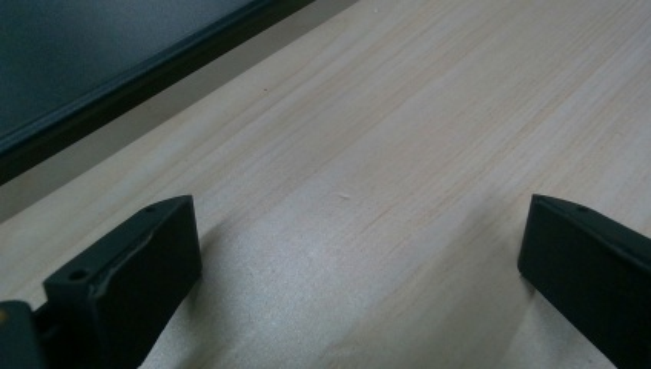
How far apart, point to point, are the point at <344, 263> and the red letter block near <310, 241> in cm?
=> not in the image
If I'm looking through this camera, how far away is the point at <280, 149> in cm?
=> about 14.6 centimeters
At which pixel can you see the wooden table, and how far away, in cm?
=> <399, 154>, 14.4 centimeters
